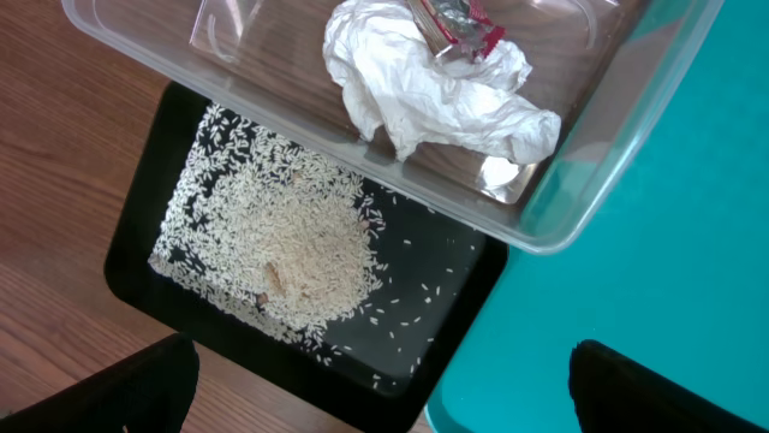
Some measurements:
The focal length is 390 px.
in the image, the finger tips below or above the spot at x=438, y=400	Above.
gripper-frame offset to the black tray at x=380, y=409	0.5 centimeters to the left / 21.1 centimeters down / 14.8 centimeters forward.
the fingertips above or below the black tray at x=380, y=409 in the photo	Above.
